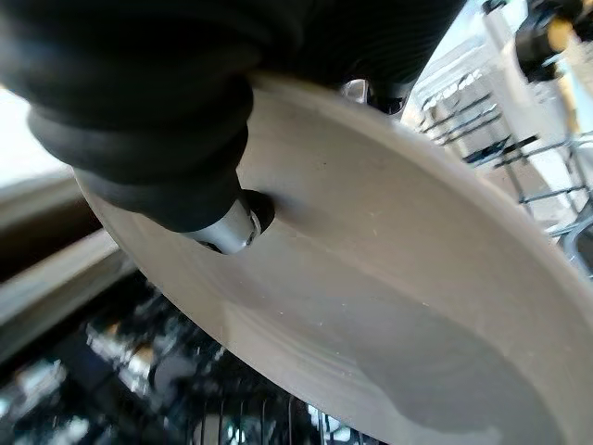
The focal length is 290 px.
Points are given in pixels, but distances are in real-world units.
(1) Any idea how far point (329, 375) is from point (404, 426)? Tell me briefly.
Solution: The 3D distance between point (329, 375) and point (404, 426) comes to 49 mm.
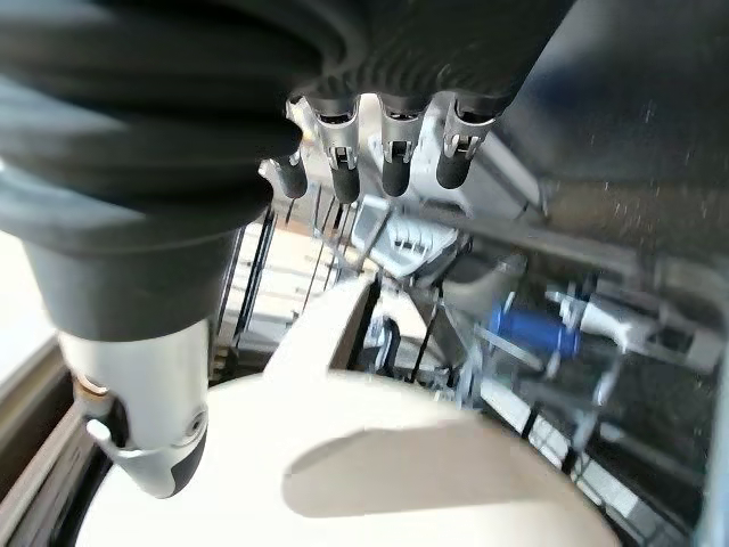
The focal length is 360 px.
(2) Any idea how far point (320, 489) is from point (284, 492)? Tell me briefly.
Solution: The 3D distance between point (320, 489) and point (284, 492) comes to 9 mm.
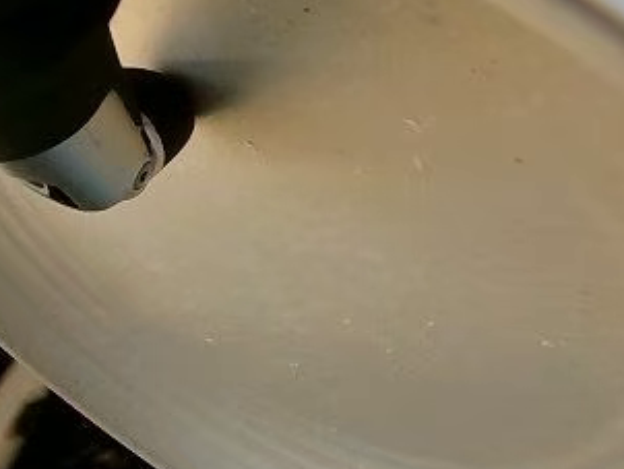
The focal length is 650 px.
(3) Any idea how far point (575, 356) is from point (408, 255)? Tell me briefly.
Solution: The 3D distance between point (575, 356) and point (408, 255) comes to 31 mm.
